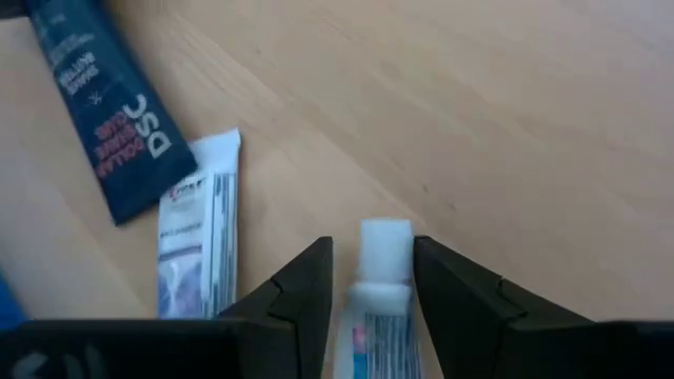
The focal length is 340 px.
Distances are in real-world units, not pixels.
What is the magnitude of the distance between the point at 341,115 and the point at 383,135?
0.018 meters

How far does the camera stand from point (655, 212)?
0.347 feet

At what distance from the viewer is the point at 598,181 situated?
0.110 metres

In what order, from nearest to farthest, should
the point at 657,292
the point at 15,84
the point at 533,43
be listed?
1. the point at 657,292
2. the point at 533,43
3. the point at 15,84

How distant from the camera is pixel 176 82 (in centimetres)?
14.7

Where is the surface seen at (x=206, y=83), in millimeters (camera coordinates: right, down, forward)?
(-56, -46, 144)

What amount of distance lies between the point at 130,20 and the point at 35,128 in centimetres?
6.7

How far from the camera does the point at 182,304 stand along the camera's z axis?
106 mm

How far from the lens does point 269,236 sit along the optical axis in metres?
0.126

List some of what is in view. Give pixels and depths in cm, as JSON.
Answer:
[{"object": "white tube", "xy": [381, 305], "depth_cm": 10.8}]

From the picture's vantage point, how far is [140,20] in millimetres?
158

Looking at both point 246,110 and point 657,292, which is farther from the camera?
point 246,110

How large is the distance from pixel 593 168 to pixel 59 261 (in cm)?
20.5

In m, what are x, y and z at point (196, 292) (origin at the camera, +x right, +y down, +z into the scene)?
(-0.045, 0.032, 0.107)

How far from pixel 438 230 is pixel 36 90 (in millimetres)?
193

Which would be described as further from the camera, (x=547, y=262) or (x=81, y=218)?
(x=81, y=218)

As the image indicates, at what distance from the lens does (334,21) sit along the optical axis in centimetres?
14.0

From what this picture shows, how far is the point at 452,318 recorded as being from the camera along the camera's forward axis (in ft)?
0.252
